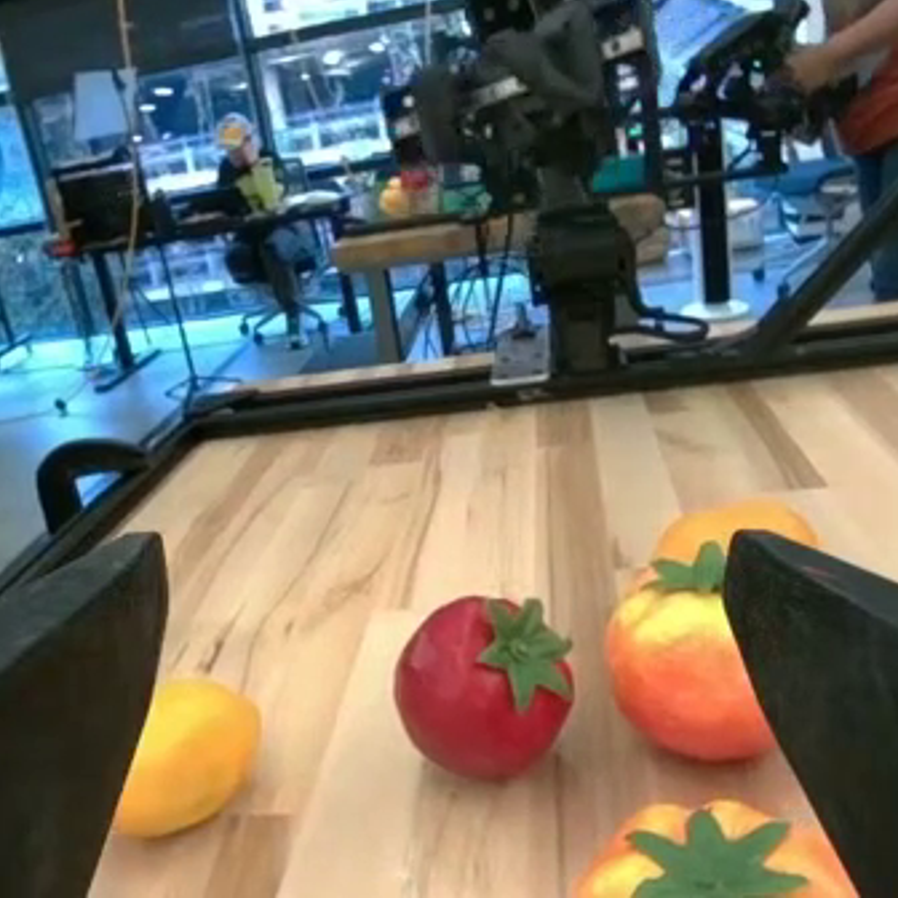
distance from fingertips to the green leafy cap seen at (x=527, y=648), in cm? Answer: approximately 22.9 centimetres
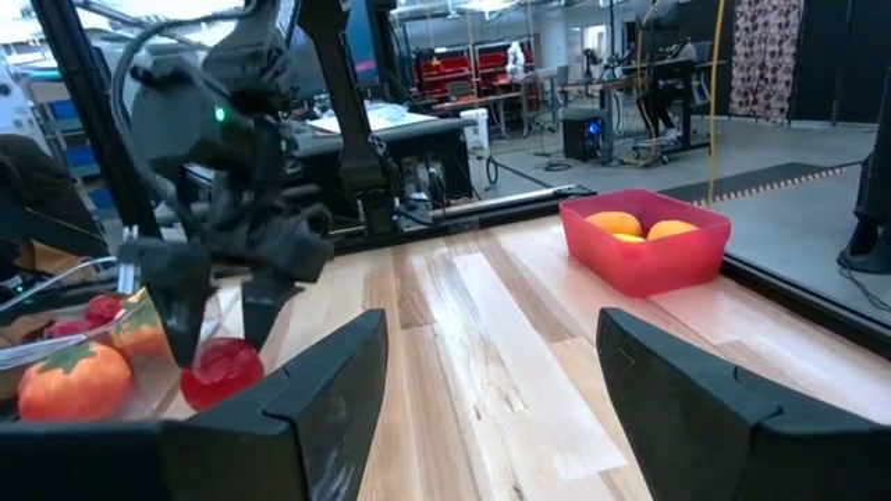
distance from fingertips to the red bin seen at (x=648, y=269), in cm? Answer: approximately 40.6 centimetres
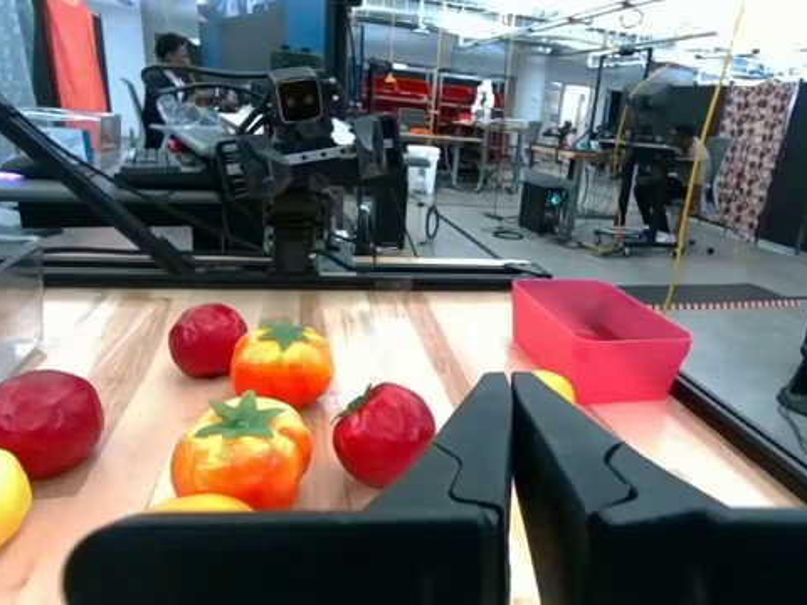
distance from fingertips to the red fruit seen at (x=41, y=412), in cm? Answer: approximately 35.4 centimetres
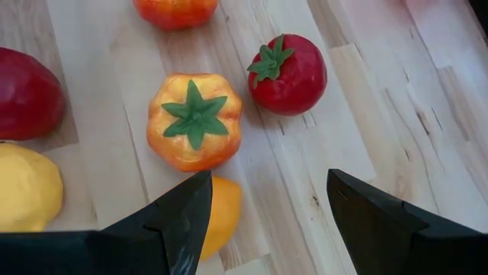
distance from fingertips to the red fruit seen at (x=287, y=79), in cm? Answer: approximately 11.3 centimetres
